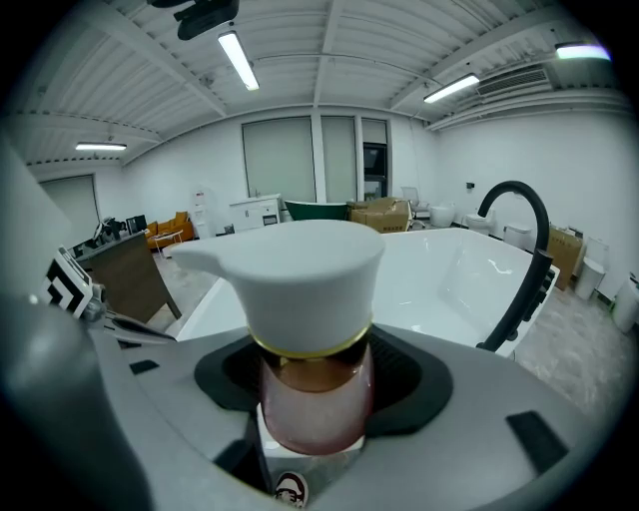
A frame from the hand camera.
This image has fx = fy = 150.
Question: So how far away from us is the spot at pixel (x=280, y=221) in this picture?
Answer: 291.7 cm.

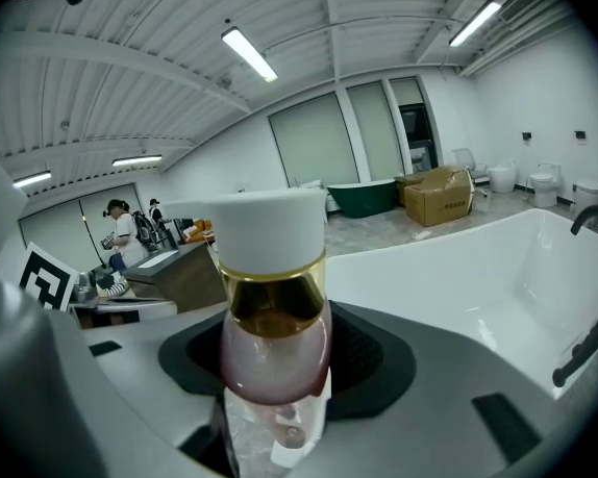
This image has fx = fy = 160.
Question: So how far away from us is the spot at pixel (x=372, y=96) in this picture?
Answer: 232.8 cm.

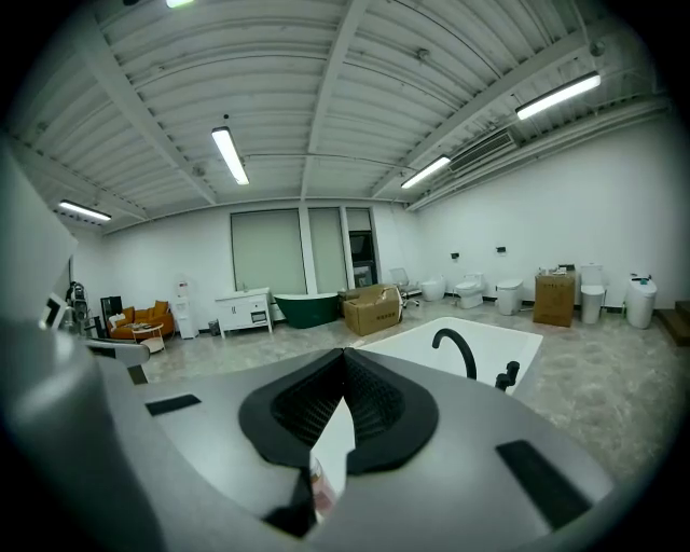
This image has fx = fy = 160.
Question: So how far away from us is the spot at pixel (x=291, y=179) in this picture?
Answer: 281.3 cm.

